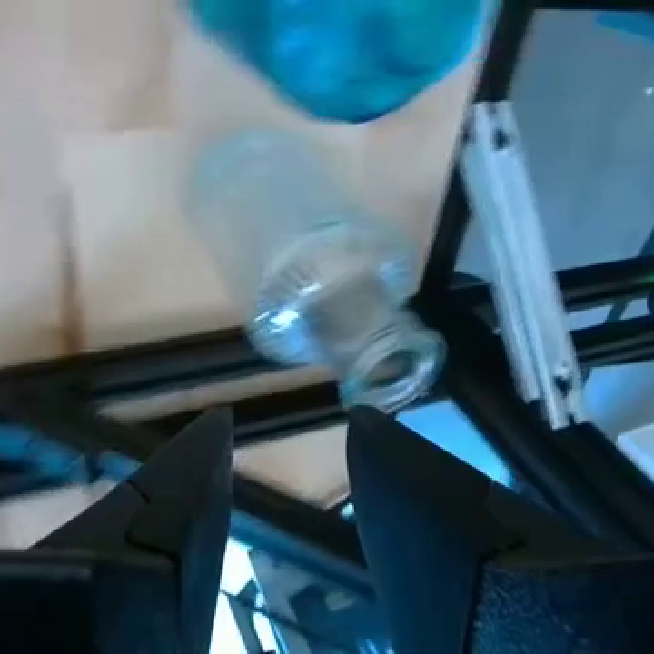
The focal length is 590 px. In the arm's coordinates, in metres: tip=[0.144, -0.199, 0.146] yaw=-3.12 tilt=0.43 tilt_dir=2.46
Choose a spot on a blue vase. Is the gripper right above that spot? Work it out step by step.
Blue vase: pixel (351, 55)
Spot straight below the gripper: (133, 153)
Gap right in the image ≈ 0.045 m
Gap up in the image ≈ 0.049 m
Image right, in the arm's axes = (cos(yaw), sin(yaw)) = (cos(-3.12), sin(-3.12)) = (-1.000, -0.022)
Image up, in the arm's axes = (-sin(yaw), cos(yaw)) = (0.022, -1.000)
Move = gap right × image right + gap up × image up = 0.045 × (-1.000, -0.022) + 0.049 × (0.022, -1.000) = (-0.044, -0.050) m
New position = tip + move = (0.144, -0.199) + (-0.044, -0.050) = (0.100, -0.249) m
Length of the move = √((-0.044)² + (-0.050)²) = 0.067 m
Lined up (within 0.02 m)? 0.067 ≥ 0.02, so no
